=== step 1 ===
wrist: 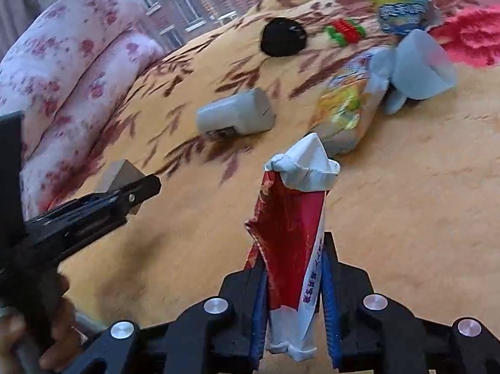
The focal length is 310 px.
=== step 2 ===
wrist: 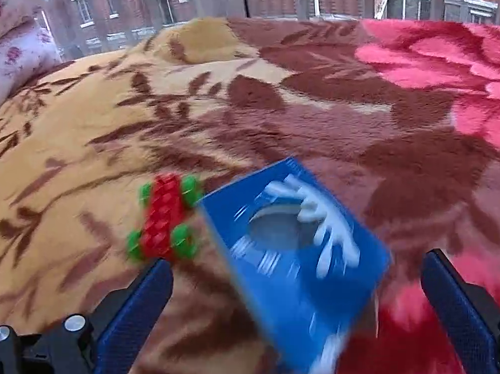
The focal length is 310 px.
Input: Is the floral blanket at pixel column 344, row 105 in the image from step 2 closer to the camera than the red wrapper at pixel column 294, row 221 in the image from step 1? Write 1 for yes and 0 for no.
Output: 0
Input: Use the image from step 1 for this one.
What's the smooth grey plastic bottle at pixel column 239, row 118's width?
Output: 4.5 centimetres
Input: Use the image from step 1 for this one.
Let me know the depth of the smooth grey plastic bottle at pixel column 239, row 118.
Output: 31.9 centimetres
